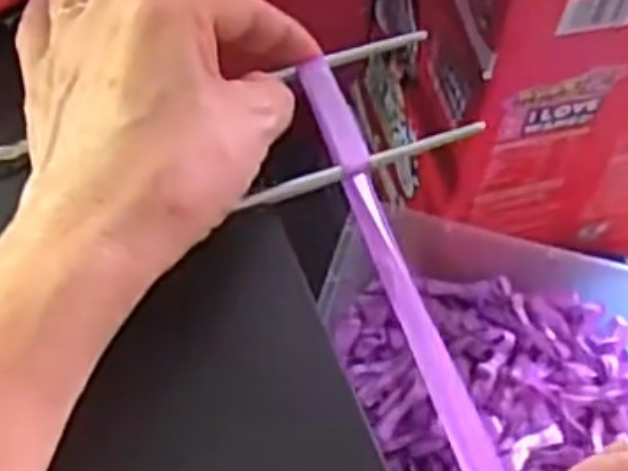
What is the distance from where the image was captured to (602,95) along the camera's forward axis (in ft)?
2.16

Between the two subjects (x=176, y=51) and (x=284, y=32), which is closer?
(x=176, y=51)

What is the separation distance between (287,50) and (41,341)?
15.5 centimetres

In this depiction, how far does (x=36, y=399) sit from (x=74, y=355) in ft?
0.06

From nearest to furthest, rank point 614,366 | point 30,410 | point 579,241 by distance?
point 30,410 < point 614,366 < point 579,241

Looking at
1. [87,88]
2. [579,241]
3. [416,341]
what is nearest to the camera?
[87,88]

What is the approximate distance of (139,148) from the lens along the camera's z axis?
280mm

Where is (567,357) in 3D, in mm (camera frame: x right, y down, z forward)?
(186, 90, 733)

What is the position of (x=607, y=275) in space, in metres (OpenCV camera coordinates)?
(0.221, 0.030, 0.755)

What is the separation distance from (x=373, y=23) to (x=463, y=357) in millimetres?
292

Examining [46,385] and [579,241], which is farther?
[579,241]

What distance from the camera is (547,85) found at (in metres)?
0.63

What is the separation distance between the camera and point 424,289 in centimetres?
77.0

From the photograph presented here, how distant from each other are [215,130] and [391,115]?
0.57 m

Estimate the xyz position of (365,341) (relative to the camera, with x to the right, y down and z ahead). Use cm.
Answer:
(3.7, 7.8, 72.8)

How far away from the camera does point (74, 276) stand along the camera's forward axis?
25.9 cm

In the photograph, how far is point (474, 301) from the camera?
758 mm

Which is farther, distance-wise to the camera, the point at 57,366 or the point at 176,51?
the point at 176,51

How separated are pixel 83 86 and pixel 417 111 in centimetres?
49.3

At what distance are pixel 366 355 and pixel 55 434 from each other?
478mm

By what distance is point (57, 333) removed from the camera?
0.835 ft

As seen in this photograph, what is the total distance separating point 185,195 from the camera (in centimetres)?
28.3

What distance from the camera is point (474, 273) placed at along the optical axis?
0.77 meters
